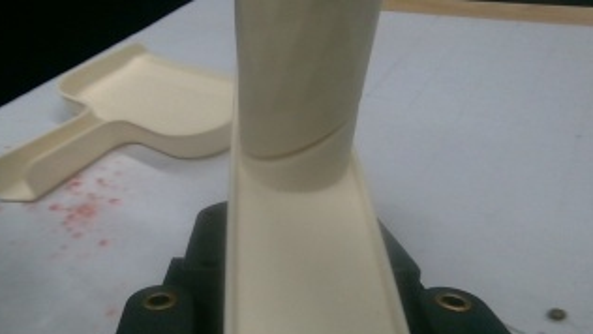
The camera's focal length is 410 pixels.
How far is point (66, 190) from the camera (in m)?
0.245
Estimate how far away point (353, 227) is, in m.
0.086
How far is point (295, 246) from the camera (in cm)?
8.3
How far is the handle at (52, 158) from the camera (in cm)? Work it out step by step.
Physical size ≈ 3.0 cm
Edge pixels: (41, 137), (64, 179)
Size in pixels = √((64 - 41)² + (179 - 137)²) = 48 px
Distance from the camera = focal length × physical size / size in pixels = 410 × 3.0 / 48 = 25.6 cm
